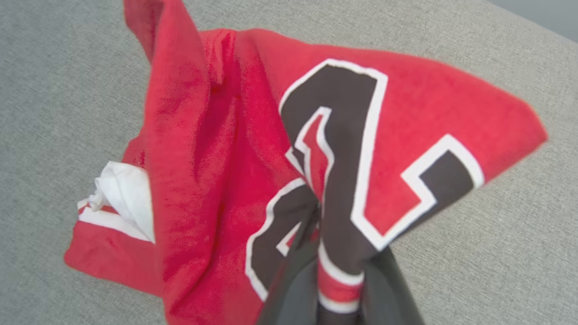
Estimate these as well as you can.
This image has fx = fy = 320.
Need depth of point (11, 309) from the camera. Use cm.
Approximately 21.5 cm
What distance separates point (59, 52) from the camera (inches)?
Approximately 10.6 in
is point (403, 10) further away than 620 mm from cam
No
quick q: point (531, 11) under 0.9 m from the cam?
Yes
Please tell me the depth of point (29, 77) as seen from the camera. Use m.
Approximately 0.263 m
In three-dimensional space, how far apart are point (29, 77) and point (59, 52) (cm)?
Approximately 2.9 cm
